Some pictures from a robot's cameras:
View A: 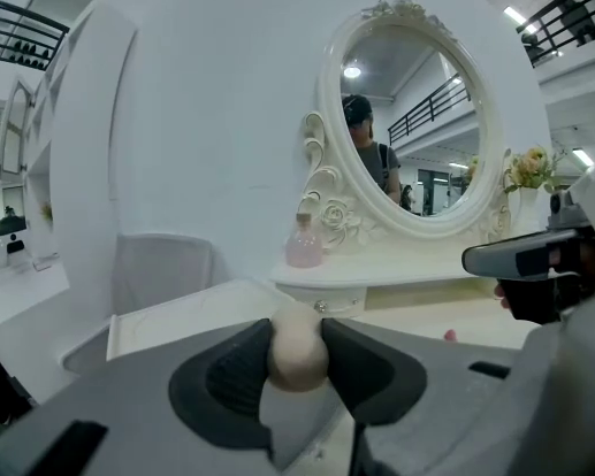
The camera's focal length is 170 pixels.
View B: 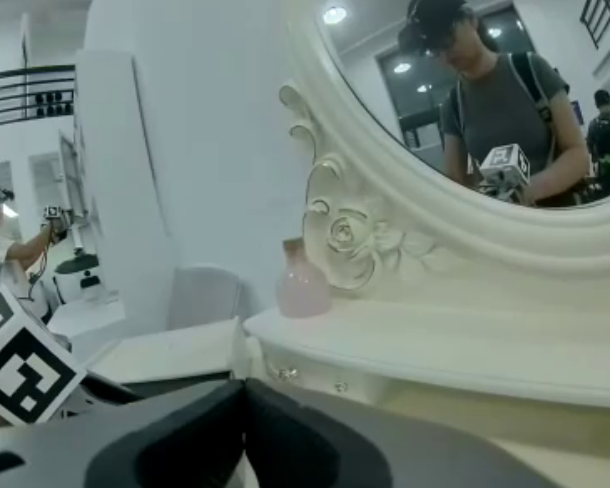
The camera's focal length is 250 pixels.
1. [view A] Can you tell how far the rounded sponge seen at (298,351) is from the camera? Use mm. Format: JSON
{"answer_mm": 90}
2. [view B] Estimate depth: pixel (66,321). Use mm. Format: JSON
{"answer_mm": 812}
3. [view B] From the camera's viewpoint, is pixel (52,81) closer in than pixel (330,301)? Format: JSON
{"answer": false}
